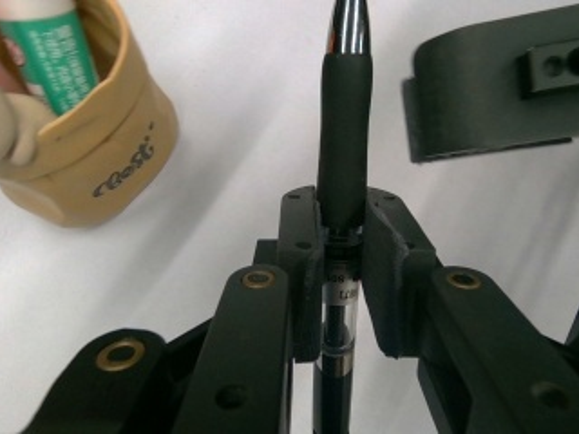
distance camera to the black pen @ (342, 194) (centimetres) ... 9
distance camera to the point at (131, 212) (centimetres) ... 20
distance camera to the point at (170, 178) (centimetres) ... 21
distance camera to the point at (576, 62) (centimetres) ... 7
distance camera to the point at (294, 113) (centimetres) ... 22
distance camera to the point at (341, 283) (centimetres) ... 10
